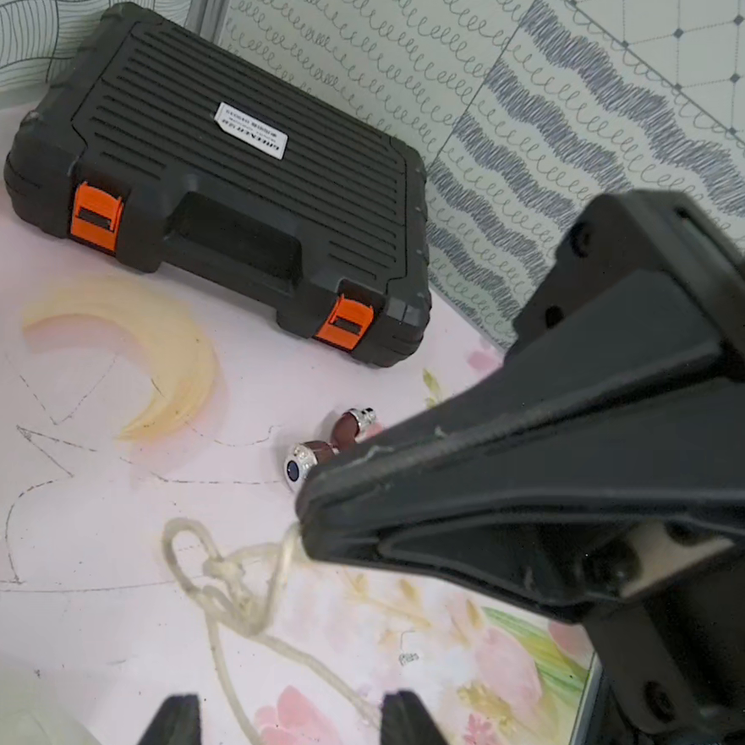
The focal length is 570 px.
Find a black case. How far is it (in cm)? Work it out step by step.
Pixel: (304, 231)
Edge pixels: (44, 99), (427, 257)
Span in the image = √((427 − 44)² + (257 − 99)²) = 414 px
Actual span ≈ 35.4 cm
Depth = focal length × actual span ÷ span in the image = 570 × 35.4 ÷ 414 = 48.7 cm
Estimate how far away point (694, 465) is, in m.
0.095
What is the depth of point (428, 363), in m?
0.596
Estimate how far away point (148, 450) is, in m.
0.422
